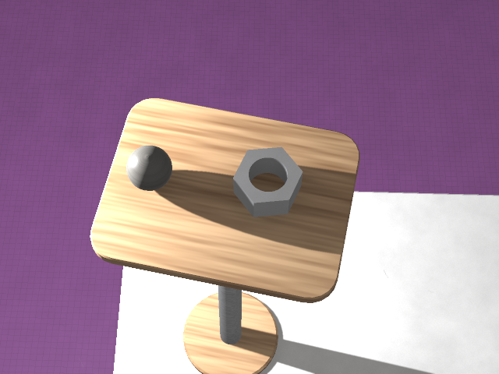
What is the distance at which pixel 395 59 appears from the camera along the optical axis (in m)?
1.964

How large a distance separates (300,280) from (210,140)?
116 mm

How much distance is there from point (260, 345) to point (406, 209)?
203mm

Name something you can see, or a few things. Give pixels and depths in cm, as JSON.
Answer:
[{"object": "nut", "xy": [272, 165], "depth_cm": 62.0}]

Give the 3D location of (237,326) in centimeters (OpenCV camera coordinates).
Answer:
(-1.0, 12.0, 82.7)

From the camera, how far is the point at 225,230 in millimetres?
610

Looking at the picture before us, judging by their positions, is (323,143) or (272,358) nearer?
(323,143)

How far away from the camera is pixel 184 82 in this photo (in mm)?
1931

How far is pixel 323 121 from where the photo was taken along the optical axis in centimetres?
189.2

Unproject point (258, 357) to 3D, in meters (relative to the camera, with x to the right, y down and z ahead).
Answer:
(0.008, 0.153, 0.858)

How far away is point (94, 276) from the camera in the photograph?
1.732 meters

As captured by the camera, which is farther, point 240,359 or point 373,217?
point 373,217

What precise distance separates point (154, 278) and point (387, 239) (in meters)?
0.227

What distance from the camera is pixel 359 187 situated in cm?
182.4

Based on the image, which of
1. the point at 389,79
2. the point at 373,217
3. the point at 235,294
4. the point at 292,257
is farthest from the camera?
the point at 389,79

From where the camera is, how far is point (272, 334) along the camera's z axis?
0.869 metres

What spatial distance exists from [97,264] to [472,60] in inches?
34.10

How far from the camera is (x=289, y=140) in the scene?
0.642 meters
